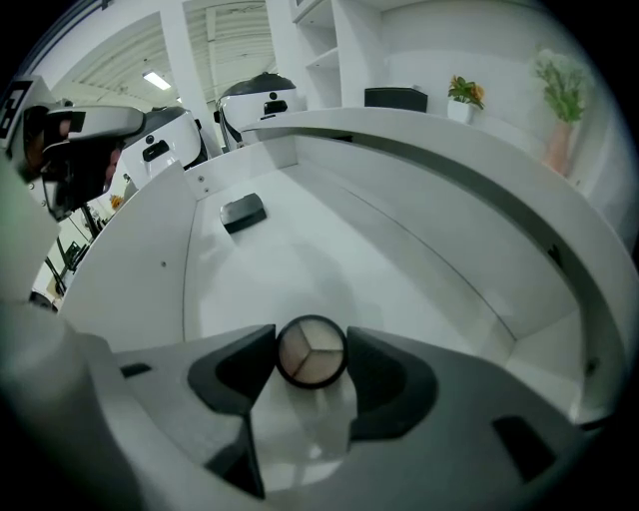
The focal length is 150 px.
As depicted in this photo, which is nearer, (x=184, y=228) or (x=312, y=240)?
(x=312, y=240)

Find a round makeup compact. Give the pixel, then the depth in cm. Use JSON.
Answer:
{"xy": [312, 352], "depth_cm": 9.1}

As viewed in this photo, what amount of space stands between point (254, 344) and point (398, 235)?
0.623 feet

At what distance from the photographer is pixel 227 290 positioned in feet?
0.486

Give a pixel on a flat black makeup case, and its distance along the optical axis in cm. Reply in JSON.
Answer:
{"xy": [243, 212], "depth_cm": 20.8}

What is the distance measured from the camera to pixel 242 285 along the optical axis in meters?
0.151

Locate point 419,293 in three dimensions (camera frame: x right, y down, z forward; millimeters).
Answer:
(103, 36, 124)

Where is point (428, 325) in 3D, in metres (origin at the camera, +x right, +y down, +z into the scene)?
(0.101, 0.060, 0.104)

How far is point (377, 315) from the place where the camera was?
11.8 centimetres

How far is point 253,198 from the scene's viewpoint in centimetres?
22.9

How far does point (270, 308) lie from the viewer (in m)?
0.132

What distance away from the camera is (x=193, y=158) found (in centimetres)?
69.0

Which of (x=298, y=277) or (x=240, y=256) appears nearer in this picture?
(x=298, y=277)

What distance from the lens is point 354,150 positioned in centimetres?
18.9

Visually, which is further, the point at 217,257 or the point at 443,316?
the point at 217,257

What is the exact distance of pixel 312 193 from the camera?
26.2 centimetres

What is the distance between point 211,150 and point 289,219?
1.597m

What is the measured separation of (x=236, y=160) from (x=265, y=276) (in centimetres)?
31.9

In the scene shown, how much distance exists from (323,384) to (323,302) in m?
0.066
